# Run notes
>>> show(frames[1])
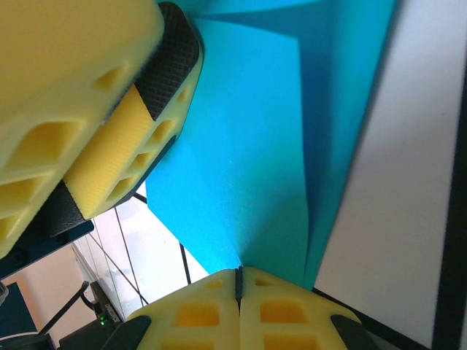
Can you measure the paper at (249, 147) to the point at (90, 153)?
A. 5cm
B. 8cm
A. 5cm

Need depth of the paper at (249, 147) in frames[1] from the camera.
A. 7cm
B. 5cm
A. 7cm

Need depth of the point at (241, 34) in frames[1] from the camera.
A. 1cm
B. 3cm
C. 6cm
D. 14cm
C. 6cm

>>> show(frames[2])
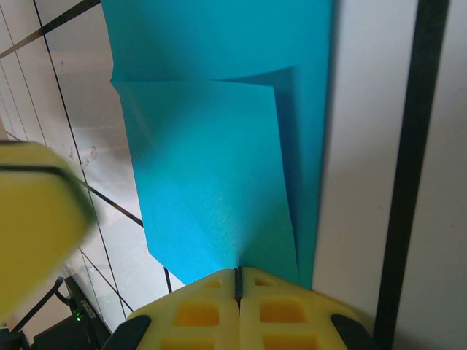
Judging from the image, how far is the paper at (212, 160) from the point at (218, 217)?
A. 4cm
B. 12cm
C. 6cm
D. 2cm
D. 2cm

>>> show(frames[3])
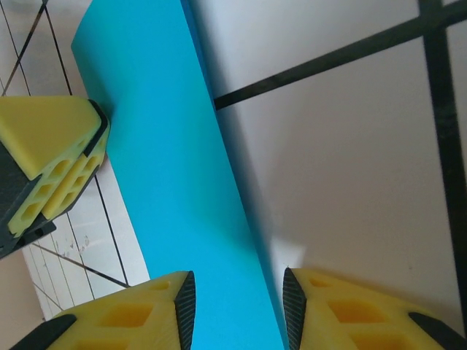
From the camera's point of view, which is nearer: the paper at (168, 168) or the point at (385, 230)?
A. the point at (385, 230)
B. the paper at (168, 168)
A. the point at (385, 230)

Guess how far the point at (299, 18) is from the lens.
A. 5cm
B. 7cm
B. 7cm

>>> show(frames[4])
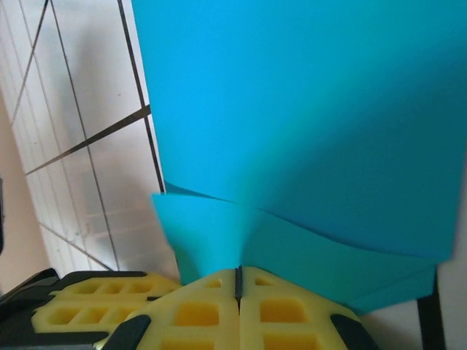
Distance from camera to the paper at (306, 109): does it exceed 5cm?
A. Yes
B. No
A. Yes

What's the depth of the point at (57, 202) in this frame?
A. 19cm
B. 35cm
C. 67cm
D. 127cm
B. 35cm

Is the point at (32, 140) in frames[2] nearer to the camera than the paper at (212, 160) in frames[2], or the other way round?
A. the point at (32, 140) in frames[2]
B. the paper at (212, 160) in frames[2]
B. the paper at (212, 160) in frames[2]

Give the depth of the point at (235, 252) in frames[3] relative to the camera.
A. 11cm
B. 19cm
A. 11cm

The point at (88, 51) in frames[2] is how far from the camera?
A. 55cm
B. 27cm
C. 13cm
C. 13cm

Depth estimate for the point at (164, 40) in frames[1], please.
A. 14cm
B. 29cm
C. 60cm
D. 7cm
D. 7cm

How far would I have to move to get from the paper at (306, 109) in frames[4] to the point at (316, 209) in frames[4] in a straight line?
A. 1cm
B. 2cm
B. 2cm

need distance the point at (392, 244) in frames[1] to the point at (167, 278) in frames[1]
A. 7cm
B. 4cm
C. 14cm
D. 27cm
C. 14cm

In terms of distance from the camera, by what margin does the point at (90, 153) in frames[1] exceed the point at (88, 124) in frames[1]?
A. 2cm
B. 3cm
B. 3cm

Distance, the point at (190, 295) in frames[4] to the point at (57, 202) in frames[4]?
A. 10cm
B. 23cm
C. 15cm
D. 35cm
D. 35cm

